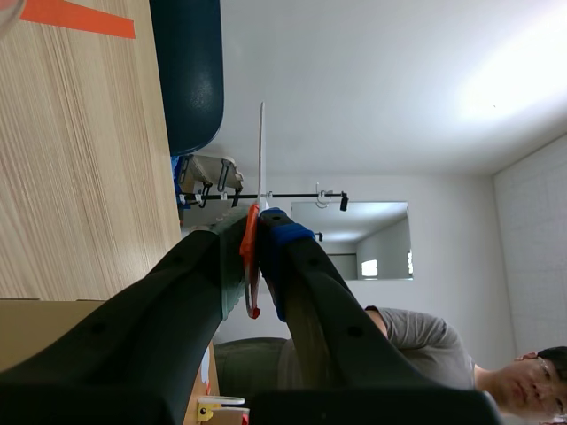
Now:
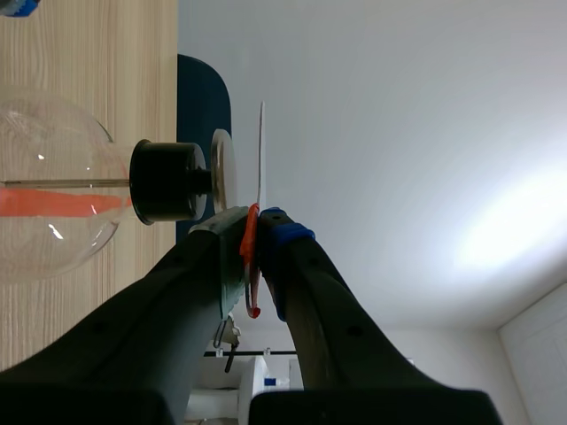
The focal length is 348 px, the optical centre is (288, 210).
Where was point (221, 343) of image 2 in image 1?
[224, 187]
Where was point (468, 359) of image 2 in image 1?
[459, 202]
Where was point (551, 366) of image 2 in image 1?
[535, 207]
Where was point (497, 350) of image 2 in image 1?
[488, 194]
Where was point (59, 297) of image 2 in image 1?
[13, 122]
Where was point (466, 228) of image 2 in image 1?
[486, 67]
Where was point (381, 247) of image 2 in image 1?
[389, 89]
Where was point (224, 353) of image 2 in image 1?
[228, 196]
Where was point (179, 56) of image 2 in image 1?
out of view
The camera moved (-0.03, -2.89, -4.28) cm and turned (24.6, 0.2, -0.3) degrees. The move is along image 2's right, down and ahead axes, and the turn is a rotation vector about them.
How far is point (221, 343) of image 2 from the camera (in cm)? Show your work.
In image 1: (224, 187)
Lens distortion: small
Without the rotation = (224, 187) rotated by (-24.6, -0.2, 0.3) degrees = (218, 342)
Parallax in x = 218 − 221 = -3 px, too small to triangulate
Estimated depth ≈ 210.5 cm
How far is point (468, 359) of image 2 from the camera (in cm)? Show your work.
In image 1: (459, 202)
Lens distortion: small
Without the rotation = (459, 202) rotated by (-24.6, -0.2, 0.3) degrees = (472, 361)
Parallax in x = 472 − 468 = 4 px, too small to triangulate
Estimated depth ≈ 233.4 cm
